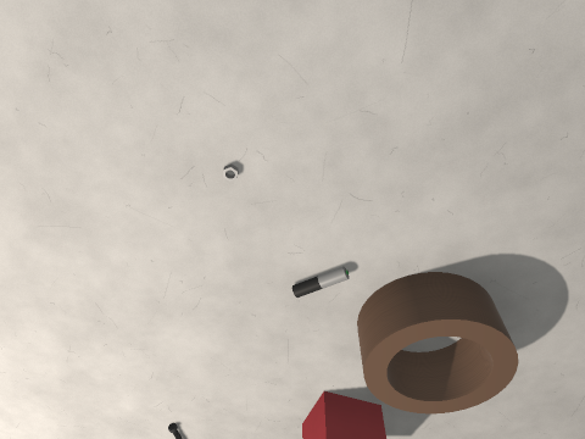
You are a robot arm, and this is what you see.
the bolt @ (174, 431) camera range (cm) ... 47.7
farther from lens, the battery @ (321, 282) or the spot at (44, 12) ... battery @ (321, 282)
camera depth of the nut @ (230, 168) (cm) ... 30.1
